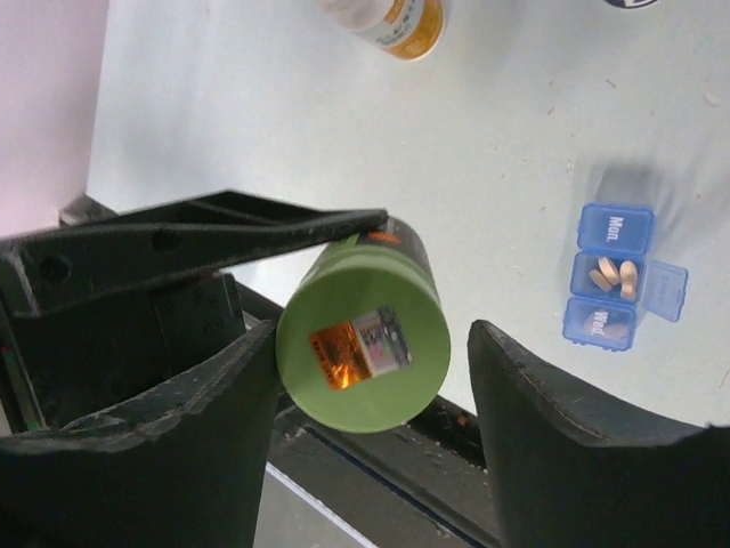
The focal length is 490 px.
depth at the surface at 71,402: 15.3 centimeters.
camera range to the surface at 618,376: 30.8 centimeters.
farther item, the surface at 640,427 vs the surface at 142,322: The surface at 142,322.
